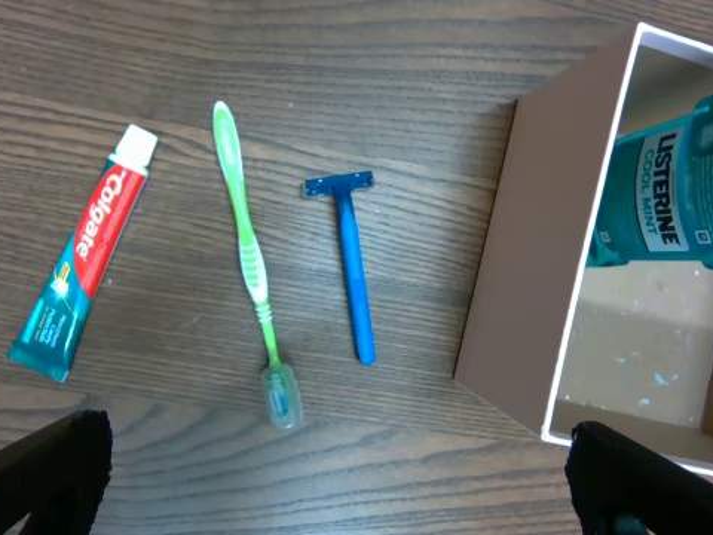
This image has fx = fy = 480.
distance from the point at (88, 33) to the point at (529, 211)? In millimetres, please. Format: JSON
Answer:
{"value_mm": 264}
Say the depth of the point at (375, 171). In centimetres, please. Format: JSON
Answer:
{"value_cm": 29.5}
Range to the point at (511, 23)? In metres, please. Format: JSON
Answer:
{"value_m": 0.310}
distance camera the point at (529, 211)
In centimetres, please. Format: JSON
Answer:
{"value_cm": 26.1}
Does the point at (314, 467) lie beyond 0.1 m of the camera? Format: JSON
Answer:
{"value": true}
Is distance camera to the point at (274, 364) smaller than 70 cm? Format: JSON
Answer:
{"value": true}
